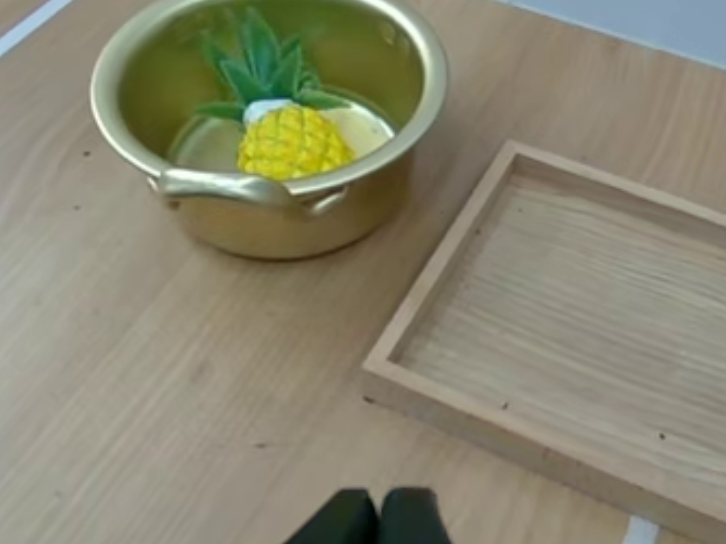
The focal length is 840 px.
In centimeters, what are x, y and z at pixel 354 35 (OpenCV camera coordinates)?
(-0.3, -12.8, 46.4)

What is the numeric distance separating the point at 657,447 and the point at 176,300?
0.767 feet

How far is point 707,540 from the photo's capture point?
318mm

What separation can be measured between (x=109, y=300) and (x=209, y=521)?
12.8cm

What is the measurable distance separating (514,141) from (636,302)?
0.362 feet

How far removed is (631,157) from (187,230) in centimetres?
24.5

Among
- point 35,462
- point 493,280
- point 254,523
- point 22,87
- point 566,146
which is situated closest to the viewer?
point 254,523

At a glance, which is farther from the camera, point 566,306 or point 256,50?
point 256,50

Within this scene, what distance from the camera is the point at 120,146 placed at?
0.382 m

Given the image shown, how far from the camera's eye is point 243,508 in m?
0.348

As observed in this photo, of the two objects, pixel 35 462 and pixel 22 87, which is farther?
pixel 22 87

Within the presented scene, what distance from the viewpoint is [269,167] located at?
0.399 m

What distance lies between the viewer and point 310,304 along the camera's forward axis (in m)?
0.411

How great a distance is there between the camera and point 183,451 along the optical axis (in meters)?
0.366

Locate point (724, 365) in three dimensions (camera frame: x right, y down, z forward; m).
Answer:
(0.165, 0.043, 0.365)

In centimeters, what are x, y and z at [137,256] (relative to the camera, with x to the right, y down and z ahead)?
(-11.0, -0.7, 43.6)

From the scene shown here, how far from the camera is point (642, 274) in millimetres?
400

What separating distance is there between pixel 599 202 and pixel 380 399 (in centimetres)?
15.8

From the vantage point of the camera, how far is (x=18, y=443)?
374 millimetres

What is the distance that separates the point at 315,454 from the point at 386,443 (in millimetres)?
31

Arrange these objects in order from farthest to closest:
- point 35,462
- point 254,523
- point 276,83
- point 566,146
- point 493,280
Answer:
point 566,146, point 276,83, point 493,280, point 35,462, point 254,523

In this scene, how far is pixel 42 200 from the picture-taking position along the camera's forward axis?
46.4 centimetres
